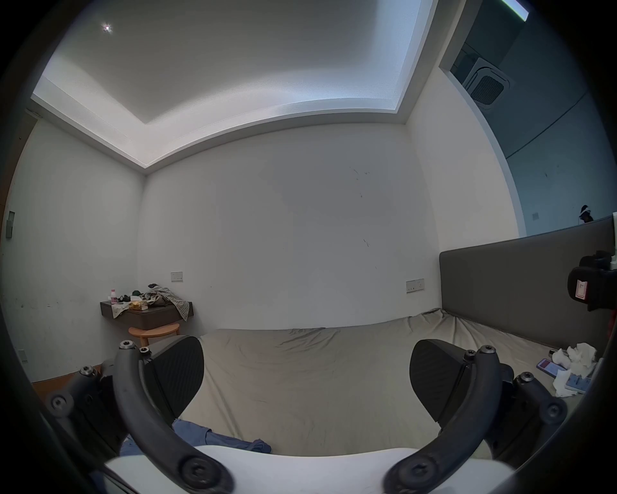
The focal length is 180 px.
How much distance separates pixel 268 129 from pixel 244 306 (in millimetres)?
1708

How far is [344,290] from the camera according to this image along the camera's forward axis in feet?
4.55

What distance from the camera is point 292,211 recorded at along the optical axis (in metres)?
1.49

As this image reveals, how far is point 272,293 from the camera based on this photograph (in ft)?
4.70

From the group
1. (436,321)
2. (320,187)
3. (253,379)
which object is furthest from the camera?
(320,187)

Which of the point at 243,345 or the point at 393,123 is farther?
the point at 393,123

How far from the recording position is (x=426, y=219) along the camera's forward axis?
1.38 m

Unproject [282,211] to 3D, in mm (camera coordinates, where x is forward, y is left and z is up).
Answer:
(1496, 220, 302)

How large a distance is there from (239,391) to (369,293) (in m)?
1.13

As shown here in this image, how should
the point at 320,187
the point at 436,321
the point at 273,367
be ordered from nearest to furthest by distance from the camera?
the point at 273,367 → the point at 436,321 → the point at 320,187

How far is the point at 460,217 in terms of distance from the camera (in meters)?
1.02

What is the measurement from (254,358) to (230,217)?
117.0 centimetres

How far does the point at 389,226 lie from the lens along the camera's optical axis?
4.612ft

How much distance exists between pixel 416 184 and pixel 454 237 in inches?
23.74

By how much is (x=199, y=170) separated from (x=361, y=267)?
6.174 feet

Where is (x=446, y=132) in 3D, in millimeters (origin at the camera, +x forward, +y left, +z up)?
(938, -1042, 869)

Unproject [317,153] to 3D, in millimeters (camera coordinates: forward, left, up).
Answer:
(1534, -76, 864)

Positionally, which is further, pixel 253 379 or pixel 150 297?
pixel 150 297

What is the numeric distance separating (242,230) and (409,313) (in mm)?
1579

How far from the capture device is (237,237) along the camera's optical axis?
150.6 centimetres

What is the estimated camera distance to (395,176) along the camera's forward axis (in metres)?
1.45

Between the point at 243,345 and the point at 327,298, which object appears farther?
the point at 327,298

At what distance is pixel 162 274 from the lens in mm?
1544
